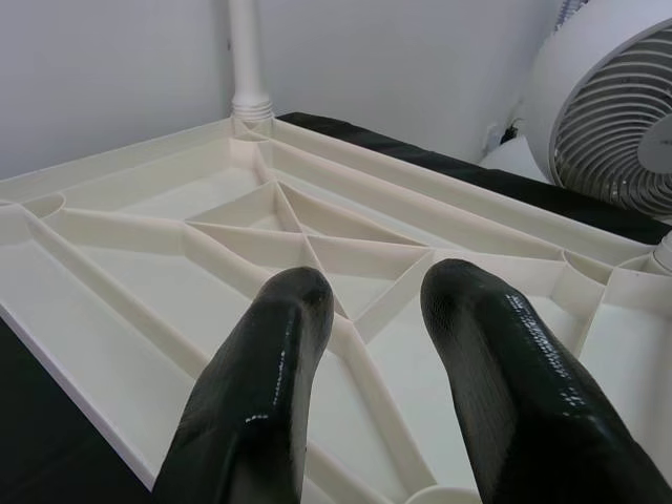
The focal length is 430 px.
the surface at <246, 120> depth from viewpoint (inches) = 19.1
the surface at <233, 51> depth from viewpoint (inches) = 18.6
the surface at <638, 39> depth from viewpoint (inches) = 16.1
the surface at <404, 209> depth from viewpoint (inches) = 14.7
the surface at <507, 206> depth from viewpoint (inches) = 13.1
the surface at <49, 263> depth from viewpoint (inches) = 11.5
